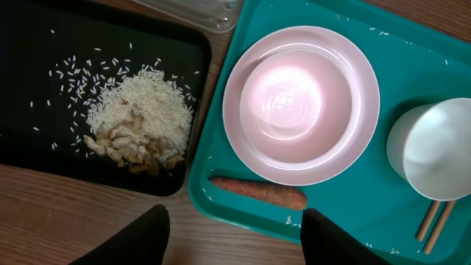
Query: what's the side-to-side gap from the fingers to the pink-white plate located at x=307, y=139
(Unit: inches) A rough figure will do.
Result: Right 3 inches.
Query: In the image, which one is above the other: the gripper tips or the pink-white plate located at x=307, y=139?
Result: The pink-white plate located at x=307, y=139.
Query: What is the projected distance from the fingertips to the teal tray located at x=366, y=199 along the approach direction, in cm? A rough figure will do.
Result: About 18 centimetres.
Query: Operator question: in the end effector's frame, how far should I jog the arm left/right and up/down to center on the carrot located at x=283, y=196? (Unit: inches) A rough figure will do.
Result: Right 2 inches / down 5 inches.
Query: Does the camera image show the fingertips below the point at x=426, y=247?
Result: No.
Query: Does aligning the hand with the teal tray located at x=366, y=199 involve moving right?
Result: Yes.
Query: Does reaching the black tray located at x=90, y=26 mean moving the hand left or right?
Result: Left.
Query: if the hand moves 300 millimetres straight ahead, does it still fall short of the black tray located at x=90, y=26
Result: No.
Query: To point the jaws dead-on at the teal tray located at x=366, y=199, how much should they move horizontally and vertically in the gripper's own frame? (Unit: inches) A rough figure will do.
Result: Right 7 inches / down 6 inches.
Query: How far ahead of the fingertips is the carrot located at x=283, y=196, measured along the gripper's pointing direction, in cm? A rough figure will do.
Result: About 16 centimetres.
